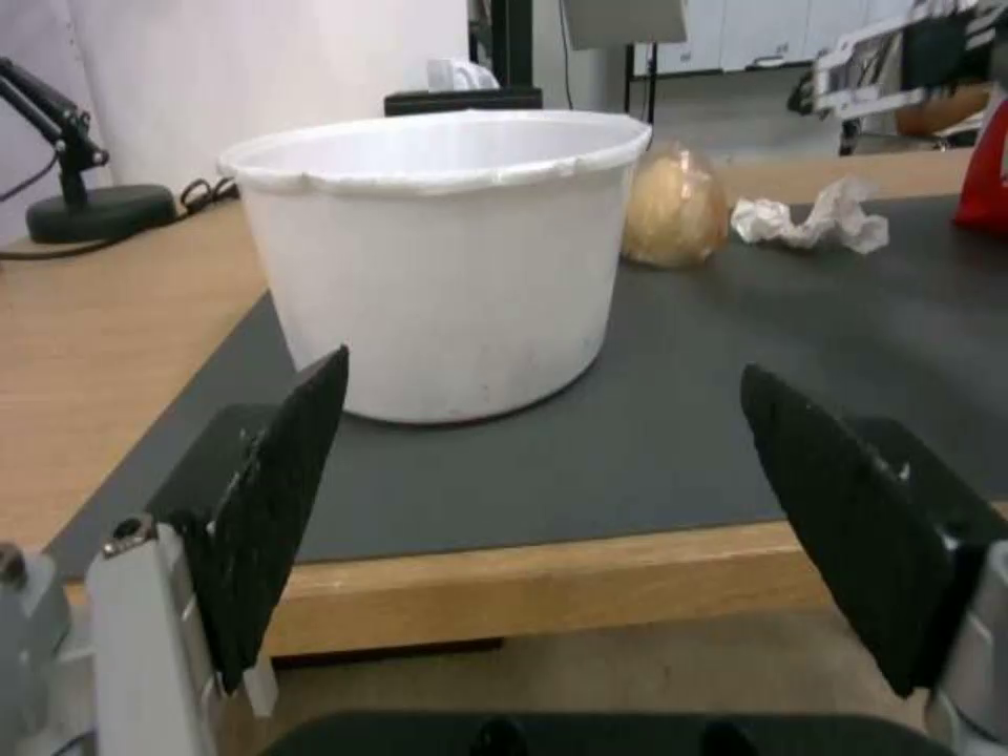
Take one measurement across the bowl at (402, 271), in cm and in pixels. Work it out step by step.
Real size ≈ 16.9 cm
Edge pixels: (267, 282), (618, 254)
Size in the image = √((618 - 267)² + (282 - 254)²) = 352 px
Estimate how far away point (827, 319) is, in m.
0.31
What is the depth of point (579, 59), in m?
2.70
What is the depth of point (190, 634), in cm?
7.1
